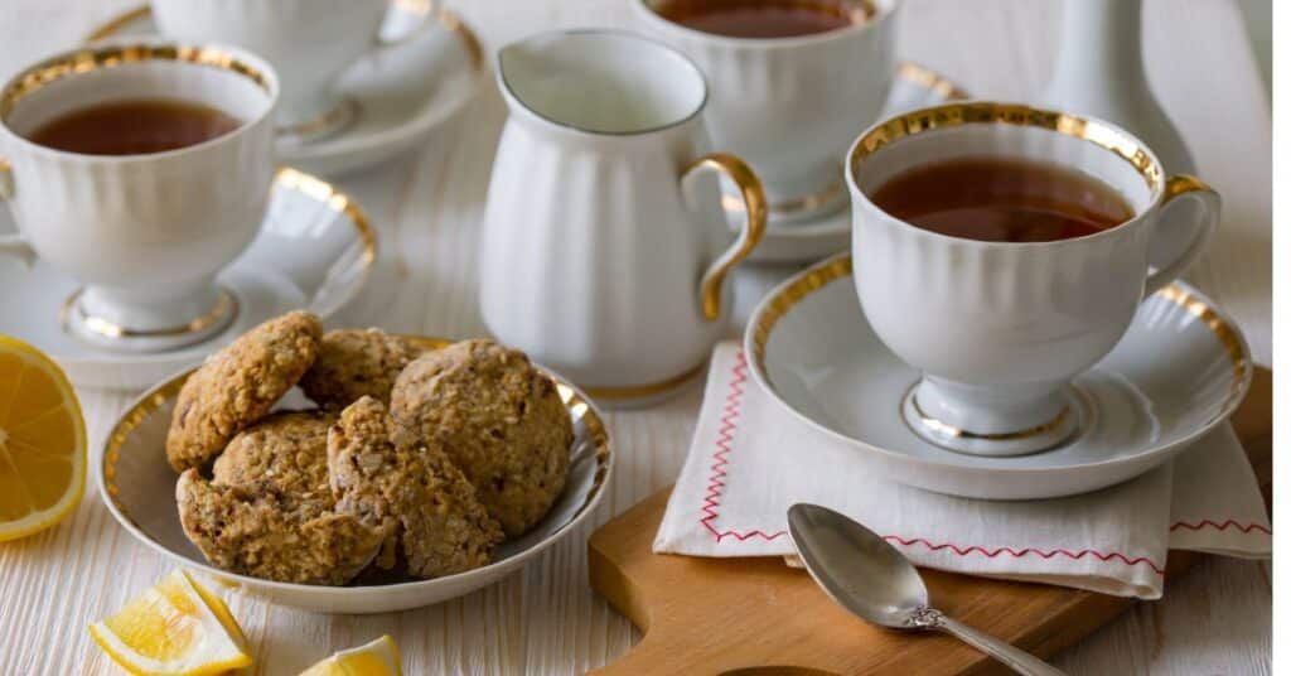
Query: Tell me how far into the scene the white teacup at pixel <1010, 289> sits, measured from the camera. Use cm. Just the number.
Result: 69.4
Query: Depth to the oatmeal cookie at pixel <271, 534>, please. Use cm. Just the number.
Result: 67.2
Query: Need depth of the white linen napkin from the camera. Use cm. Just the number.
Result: 70.9
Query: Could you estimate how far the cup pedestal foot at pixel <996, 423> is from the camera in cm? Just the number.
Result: 74.1
